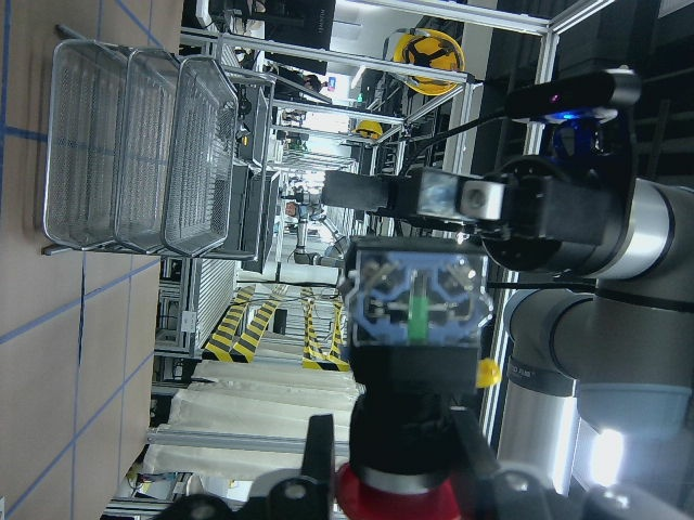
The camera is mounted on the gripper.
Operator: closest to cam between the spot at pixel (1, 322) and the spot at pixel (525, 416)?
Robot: spot at pixel (525, 416)
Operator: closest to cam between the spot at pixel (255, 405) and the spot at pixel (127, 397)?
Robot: spot at pixel (127, 397)
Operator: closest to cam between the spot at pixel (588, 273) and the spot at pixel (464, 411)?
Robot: spot at pixel (464, 411)
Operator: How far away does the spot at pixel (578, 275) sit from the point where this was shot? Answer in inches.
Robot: 12.0
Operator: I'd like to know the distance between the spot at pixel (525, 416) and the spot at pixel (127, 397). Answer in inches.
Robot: 36.5
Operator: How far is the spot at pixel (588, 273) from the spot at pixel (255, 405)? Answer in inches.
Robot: 58.6
